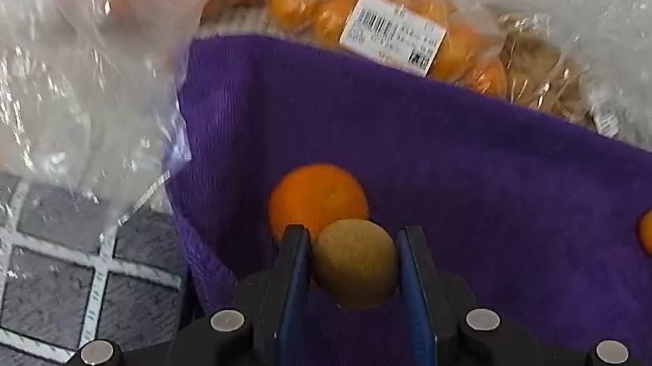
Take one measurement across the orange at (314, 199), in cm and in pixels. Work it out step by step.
Actual span ≈ 3.8 cm
Edge pixels: (268, 218), (359, 182)
Span in pixels = sqrt((359 - 268)^2 + (218 - 182)^2) = 98 px
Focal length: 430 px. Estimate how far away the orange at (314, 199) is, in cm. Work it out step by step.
Distance from the camera = focal length * actual span / span in pixels = 430 * 3.8 / 98 = 16.7 cm
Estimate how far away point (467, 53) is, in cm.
27.0
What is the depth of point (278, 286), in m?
0.089
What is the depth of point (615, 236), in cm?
24.2
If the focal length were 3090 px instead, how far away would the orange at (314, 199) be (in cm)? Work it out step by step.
Distance from the camera = focal length * actual span / span in pixels = 3090 * 3.8 / 98 = 119.8 cm
